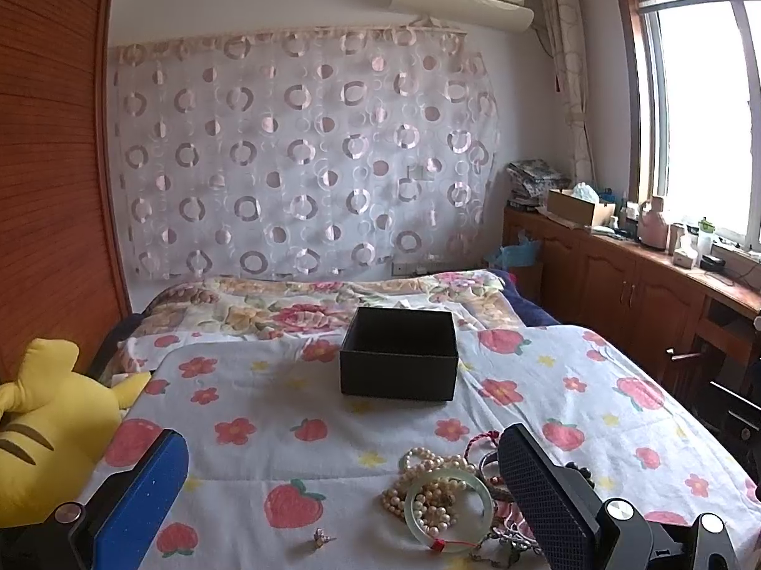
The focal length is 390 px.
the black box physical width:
12.4 centimeters
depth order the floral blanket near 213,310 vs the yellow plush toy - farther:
The floral blanket
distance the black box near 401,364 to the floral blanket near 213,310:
101.1 centimeters
